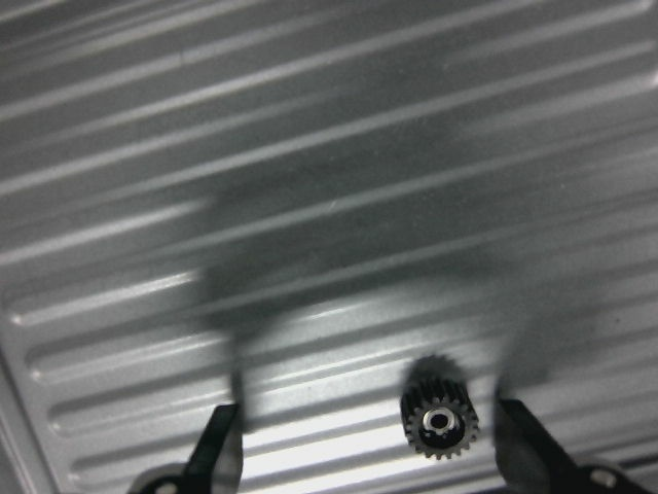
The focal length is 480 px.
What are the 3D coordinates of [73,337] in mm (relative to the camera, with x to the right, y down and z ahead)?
(-80, 28, 148)

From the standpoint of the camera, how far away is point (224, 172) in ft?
0.453

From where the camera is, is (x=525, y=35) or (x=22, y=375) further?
(x=22, y=375)

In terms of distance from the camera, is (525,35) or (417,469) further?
(417,469)

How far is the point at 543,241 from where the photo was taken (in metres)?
0.138

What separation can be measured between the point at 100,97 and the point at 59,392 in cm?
9.3

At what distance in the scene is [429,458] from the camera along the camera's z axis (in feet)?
0.496

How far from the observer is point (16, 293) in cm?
14.7

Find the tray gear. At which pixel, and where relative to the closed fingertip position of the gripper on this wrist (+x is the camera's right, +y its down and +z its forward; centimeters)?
[440, 420], offset (2.0, -0.7, -2.0)

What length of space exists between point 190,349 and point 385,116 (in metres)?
0.091

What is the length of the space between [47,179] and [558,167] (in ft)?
0.484

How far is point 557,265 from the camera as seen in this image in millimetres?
139

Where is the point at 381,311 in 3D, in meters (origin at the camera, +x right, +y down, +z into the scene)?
(0.015, 0.019, 0.144)

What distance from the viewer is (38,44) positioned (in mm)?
134

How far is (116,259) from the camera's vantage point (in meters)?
0.144

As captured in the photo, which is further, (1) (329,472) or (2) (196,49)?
(1) (329,472)

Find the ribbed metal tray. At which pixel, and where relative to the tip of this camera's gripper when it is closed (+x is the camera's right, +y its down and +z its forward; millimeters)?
[309, 155], offset (-18, -84, -23)

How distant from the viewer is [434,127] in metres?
0.134

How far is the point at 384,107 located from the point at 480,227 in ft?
0.145
